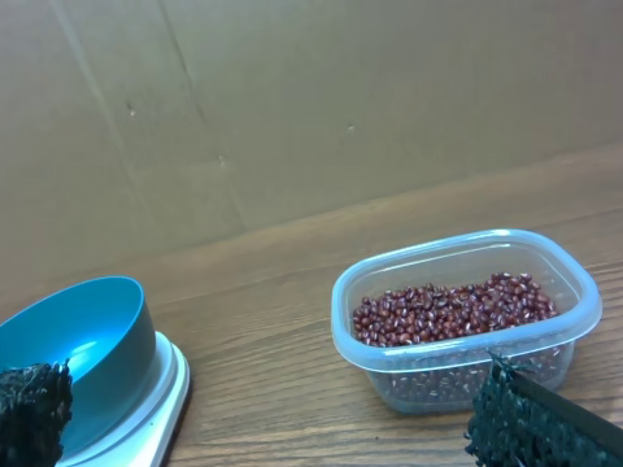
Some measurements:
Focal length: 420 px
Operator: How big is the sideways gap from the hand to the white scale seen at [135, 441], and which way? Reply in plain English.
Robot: Centering the tool tip on the white scale seen at [135, 441] calls for a sideways translation of 0.108 m to the left.
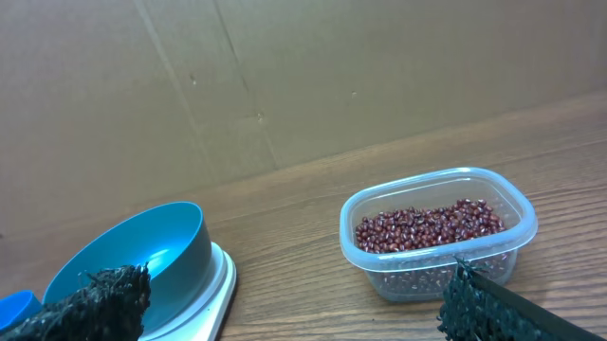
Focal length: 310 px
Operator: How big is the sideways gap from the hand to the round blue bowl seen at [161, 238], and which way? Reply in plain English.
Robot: Centering the tool tip on the round blue bowl seen at [161, 238] calls for a sideways translation of 0.186 m to the left.
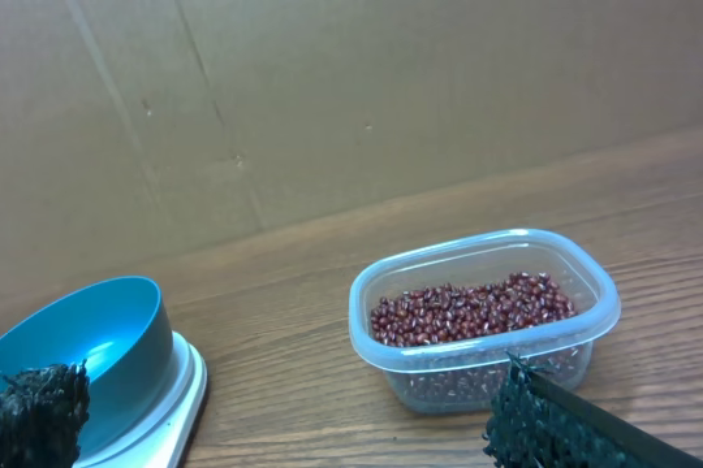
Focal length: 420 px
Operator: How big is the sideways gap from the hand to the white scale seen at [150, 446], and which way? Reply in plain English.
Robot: Centering the tool tip on the white scale seen at [150, 446] calls for a sideways translation of 0.109 m to the left.
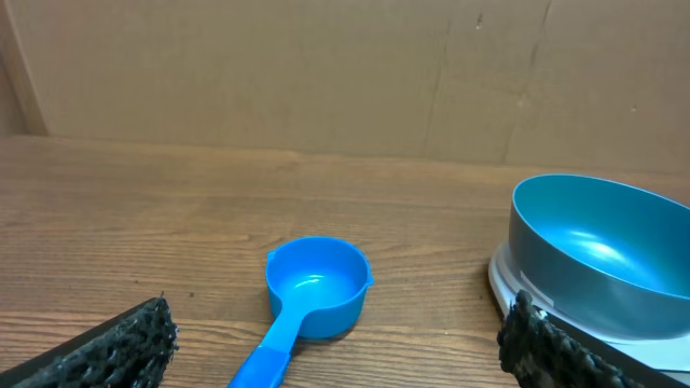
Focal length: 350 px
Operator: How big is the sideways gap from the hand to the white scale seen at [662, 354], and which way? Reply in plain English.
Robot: Centering the tool tip on the white scale seen at [662, 354] calls for a sideways translation of 0.245 m to the right.
